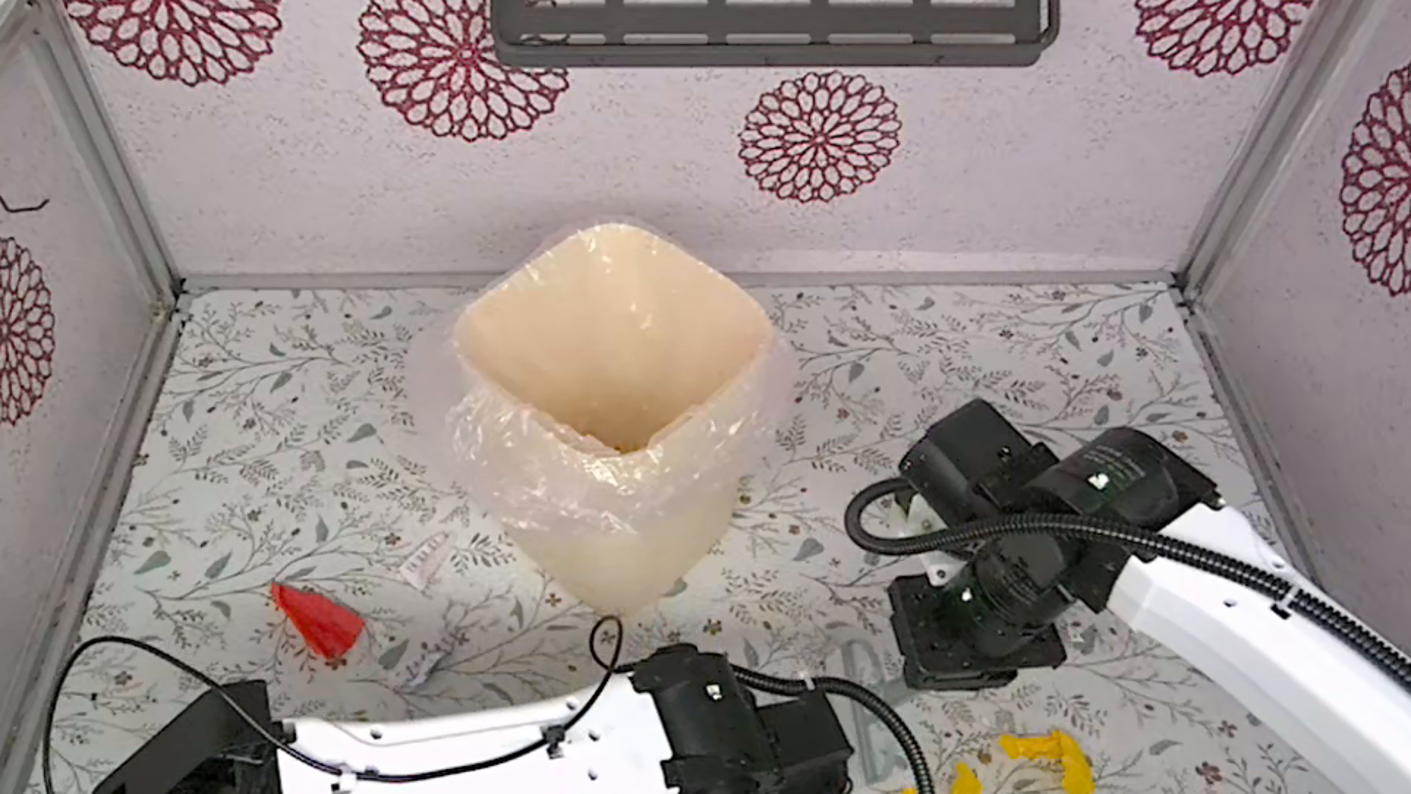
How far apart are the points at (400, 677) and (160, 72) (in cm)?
62.8
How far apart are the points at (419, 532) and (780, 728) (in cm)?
50.9
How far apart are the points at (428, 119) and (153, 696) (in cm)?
60.4
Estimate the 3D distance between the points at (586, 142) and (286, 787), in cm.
83.1
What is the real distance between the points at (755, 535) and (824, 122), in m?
0.436
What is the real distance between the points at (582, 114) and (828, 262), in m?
0.343
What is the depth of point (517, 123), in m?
1.120
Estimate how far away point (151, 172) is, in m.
1.156
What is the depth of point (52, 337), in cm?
105.3
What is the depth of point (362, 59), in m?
1.057
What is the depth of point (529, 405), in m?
0.784
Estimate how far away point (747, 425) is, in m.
0.797
